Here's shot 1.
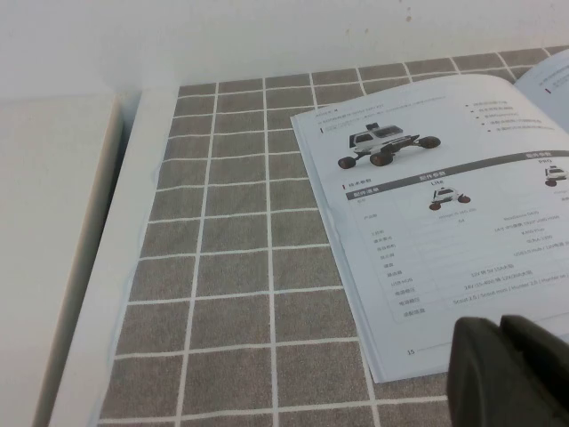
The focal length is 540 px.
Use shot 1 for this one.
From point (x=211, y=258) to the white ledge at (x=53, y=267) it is 0.116 m.
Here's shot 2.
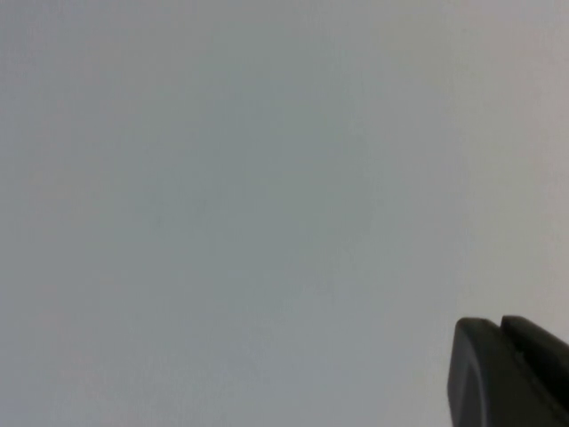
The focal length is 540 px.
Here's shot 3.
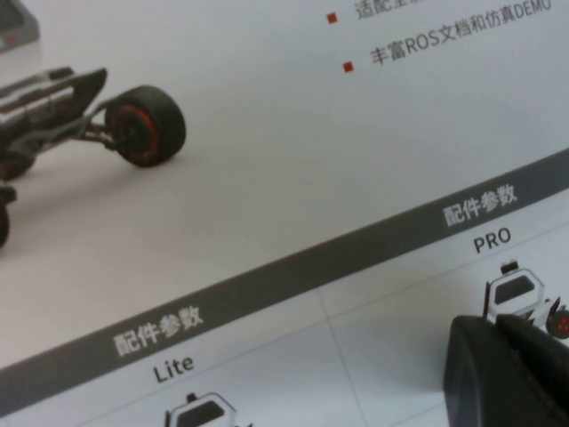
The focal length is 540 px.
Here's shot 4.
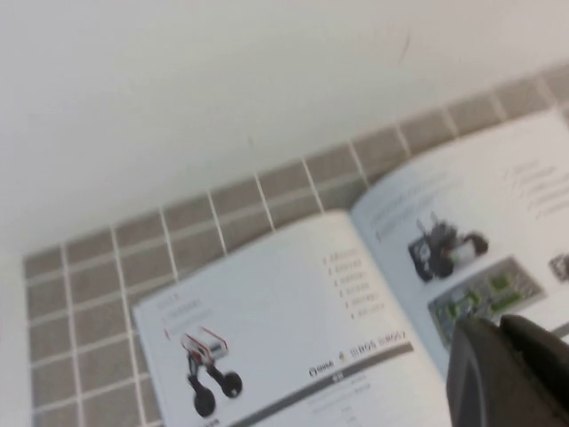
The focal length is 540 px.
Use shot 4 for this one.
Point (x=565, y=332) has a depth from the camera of 0.421 m.
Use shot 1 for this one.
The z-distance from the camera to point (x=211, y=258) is 0.379 m.
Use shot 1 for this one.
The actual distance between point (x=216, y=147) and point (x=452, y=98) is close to 0.217 m.
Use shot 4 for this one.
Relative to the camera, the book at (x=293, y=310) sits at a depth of 0.471 m.
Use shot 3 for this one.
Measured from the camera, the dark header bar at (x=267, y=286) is 0.108 m away.
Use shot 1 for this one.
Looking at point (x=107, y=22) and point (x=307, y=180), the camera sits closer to point (x=307, y=180).
